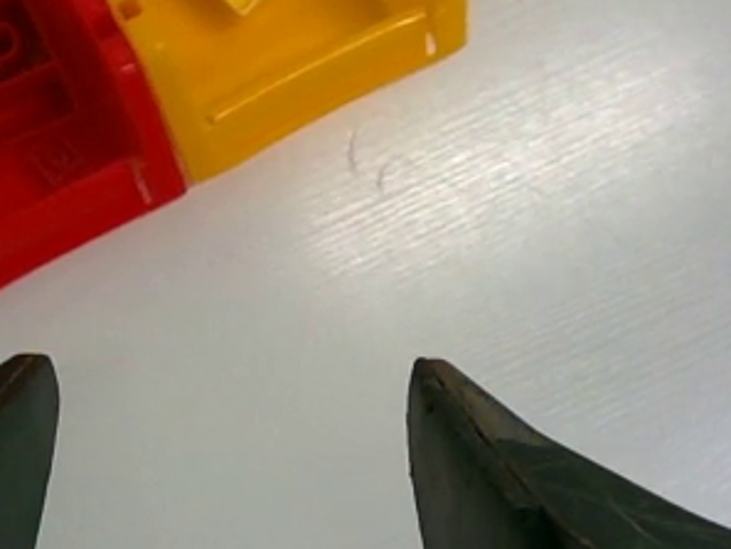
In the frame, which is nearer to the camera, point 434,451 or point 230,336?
point 434,451

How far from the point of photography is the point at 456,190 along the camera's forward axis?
0.40 meters

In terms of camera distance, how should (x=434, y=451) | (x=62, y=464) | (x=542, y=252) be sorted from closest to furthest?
1. (x=434, y=451)
2. (x=62, y=464)
3. (x=542, y=252)

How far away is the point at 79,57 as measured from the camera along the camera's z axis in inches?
12.28

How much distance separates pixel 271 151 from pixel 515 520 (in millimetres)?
311

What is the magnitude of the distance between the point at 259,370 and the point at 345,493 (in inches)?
2.39

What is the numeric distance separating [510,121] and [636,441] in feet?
0.47

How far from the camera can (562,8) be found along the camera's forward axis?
41.1 cm

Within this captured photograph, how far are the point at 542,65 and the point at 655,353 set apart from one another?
12.9 centimetres

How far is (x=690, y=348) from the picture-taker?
1.378 feet

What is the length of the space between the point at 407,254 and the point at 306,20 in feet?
0.34

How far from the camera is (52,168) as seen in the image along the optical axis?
1.158 feet

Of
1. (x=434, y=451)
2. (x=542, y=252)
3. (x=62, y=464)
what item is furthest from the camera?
(x=542, y=252)

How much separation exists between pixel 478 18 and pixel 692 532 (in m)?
0.34

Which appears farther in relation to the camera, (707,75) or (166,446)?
(707,75)

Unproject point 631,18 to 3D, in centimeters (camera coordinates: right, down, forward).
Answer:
(11.1, -10.8, 41.7)

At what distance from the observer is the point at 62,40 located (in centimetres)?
31.6

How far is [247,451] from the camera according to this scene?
38.1 cm

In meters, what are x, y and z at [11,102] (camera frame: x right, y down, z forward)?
(-0.125, -0.061, 0.328)

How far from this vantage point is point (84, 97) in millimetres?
331

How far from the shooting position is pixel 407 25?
35.1cm

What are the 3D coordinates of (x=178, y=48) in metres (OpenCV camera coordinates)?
(-0.073, -0.088, 0.370)

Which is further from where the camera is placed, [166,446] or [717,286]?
[717,286]
